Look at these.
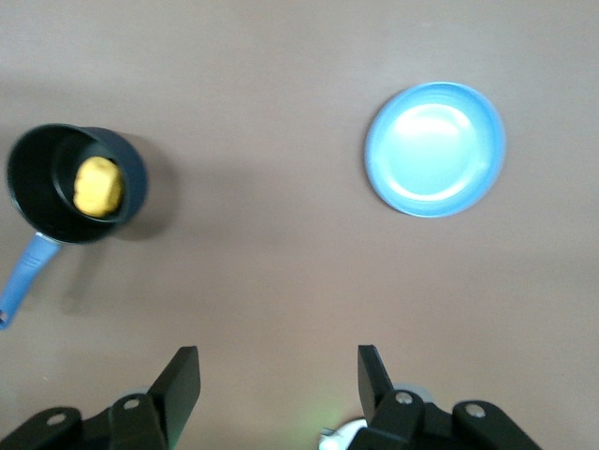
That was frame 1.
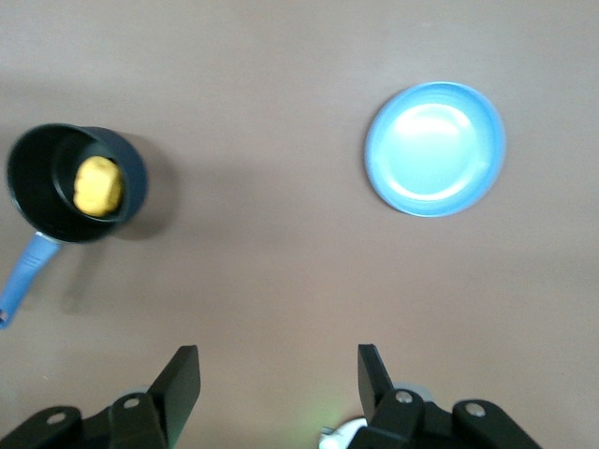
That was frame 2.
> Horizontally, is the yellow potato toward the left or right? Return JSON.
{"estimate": "left"}
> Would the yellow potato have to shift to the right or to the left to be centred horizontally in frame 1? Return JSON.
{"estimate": "right"}
